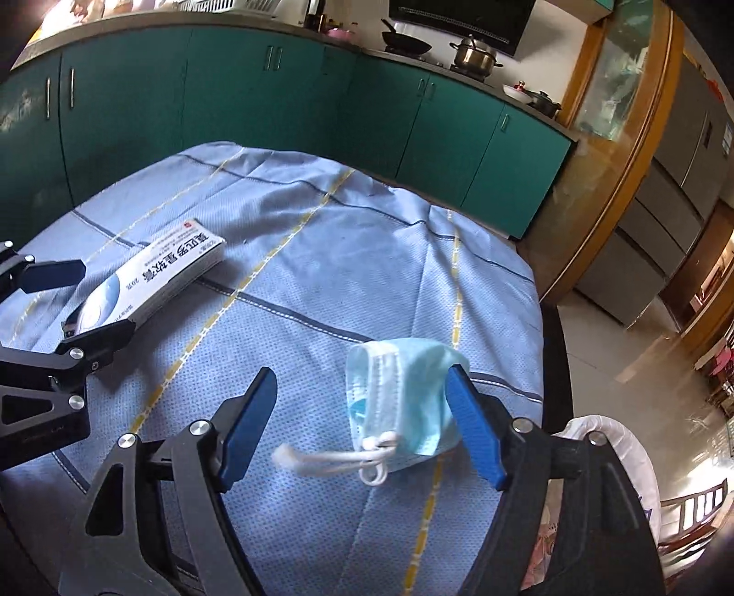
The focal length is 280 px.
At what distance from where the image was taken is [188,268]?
0.162m

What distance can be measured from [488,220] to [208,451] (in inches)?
67.85

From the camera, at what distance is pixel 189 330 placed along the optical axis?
0.493ft

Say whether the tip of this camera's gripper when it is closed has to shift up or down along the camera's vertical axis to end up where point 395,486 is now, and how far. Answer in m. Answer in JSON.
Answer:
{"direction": "down", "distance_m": 0.059}

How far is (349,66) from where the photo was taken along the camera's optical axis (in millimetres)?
1142

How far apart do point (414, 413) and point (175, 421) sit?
11.9 centimetres

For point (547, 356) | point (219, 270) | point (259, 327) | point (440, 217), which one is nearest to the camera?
point (259, 327)

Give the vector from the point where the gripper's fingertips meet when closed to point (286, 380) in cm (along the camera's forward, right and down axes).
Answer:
(1.8, -4.3, 0.9)

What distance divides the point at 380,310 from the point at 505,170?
4.942ft

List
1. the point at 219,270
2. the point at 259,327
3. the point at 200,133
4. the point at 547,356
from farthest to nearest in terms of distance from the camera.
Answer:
the point at 547,356 > the point at 200,133 > the point at 219,270 > the point at 259,327

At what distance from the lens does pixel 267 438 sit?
0.399 ft

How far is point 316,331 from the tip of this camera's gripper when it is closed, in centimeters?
5.7

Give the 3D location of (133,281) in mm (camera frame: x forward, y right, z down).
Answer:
(135, -146, -10)

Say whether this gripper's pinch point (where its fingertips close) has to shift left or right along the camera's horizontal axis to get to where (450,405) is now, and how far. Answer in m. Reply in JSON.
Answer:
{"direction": "right", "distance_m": 0.034}

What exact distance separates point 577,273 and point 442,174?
90.0cm

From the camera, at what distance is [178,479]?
0.048 metres

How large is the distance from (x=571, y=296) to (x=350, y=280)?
166.4 centimetres

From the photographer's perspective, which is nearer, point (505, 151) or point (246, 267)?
point (246, 267)

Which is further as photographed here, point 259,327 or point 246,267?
point 246,267

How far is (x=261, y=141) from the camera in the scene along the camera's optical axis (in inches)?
36.63

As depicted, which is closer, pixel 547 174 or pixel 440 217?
pixel 440 217

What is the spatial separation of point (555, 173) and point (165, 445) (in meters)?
1.733

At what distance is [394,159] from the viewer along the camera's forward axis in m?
1.492

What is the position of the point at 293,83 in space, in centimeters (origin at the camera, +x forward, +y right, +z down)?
(88.1, -28.3, -87.0)

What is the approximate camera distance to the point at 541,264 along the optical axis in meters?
1.144

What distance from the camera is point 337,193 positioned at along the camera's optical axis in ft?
0.985

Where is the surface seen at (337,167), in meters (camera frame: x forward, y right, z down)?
(0.328, -0.032, -0.164)
